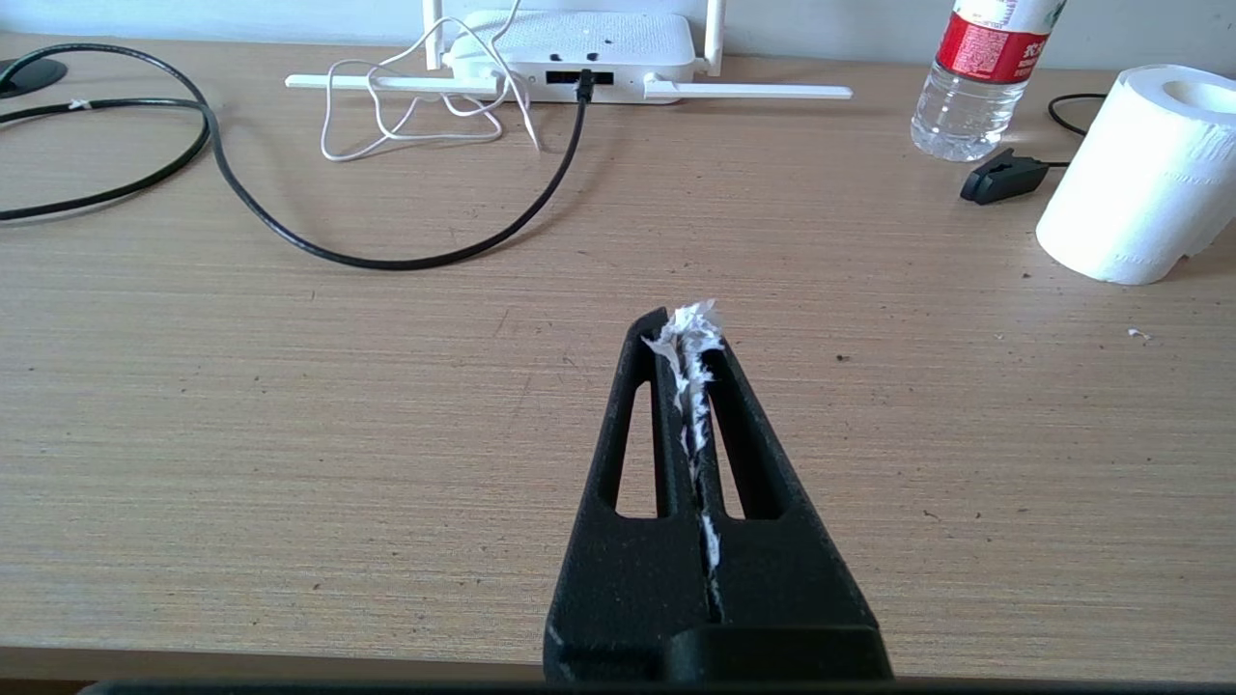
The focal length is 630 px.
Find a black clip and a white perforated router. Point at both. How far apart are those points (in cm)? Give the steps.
Black clip: pixel (1010, 175), depth ≈ 43.7 cm
White perforated router: pixel (632, 46), depth ≈ 53.6 cm
Offset across the image ≈ 29.4 cm
Depth offset = 53.6 - 43.7 = 9.9 cm
Total distance = √(offset across the image² + depth offset²) = √(29.4² + 9.9²) = 31.0 cm
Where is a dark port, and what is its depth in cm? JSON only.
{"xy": [555, 75], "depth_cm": 51.8}
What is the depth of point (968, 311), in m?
0.371
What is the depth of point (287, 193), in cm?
43.0
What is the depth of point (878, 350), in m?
0.346
